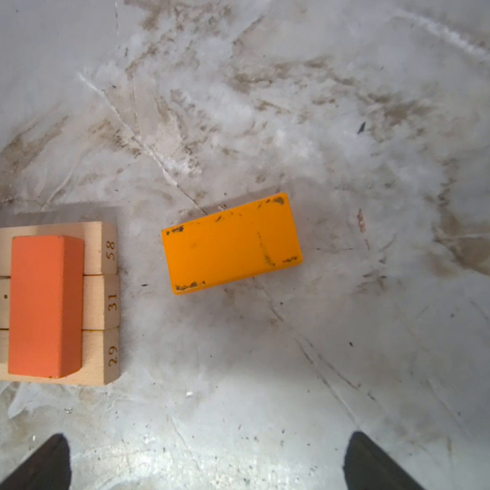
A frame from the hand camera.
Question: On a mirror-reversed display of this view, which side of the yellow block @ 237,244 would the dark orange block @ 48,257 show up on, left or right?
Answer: right

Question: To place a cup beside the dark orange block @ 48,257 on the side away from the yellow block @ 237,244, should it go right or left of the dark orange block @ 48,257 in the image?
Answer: left

